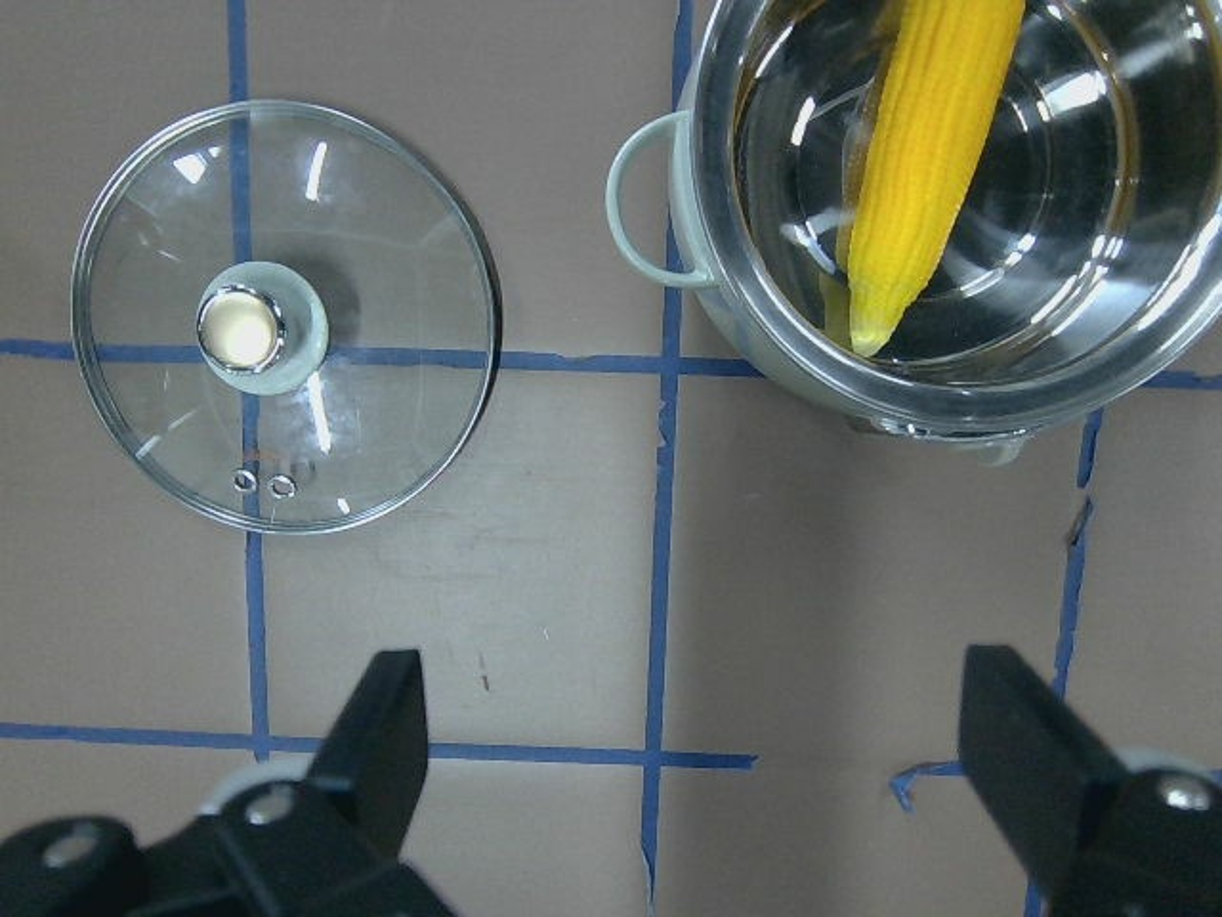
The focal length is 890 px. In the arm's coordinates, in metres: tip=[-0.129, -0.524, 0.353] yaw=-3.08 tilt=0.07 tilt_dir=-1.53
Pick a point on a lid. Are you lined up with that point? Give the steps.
Lid: at (382, 289)
Spot straight below the gripper: (661, 442)
Gap right in the picture ≈ -0.153 m
Gap up in the picture ≈ 0.088 m
Picture right, in the arm's axes = (cos(yaw), sin(yaw)) = (cos(-3.08), sin(-3.08)) = (-0.998, -0.062)
Picture up, in the arm's axes = (-sin(yaw), cos(yaw)) = (0.062, -0.998)
Move = gap right × picture right + gap up × picture up = -0.153 × (-0.998, -0.062) + 0.088 × (0.062, -0.998) = (0.158, -0.078) m
Target = tip + move = (-0.129, -0.524) + (0.158, -0.078) = (0.029, -0.602) m
Length of the move = √(0.158² + (-0.078)²) = 0.176 m
Lined up (within 0.02 m)? 0.176 ≥ 0.02, so no
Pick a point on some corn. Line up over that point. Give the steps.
Corn: at (925, 153)
Spot straight below the gripper: (661, 442)
Gap right in the picture ≈ 0.118 m
Gap up in the picture ≈ 0.138 m
Picture right, in the arm's axes = (cos(yaw), sin(yaw)) = (cos(-3.08), sin(-3.08)) = (-0.998, -0.062)
Picture up, in the arm's axes = (-sin(yaw), cos(yaw)) = (0.062, -0.998)
Move = gap right × picture right + gap up × picture up = 0.118 × (-0.998, -0.062) + 0.138 × (0.062, -0.998) = (-0.109, -0.145) m
Target = tip + move = (-0.129, -0.524) + (-0.109, -0.145) = (-0.238, -0.669) m
Length of the move = √((-0.109)² + (-0.145)²) = 0.181 m
Lined up before the move (within 0.02 m)? 0.181 ≥ 0.02, so no
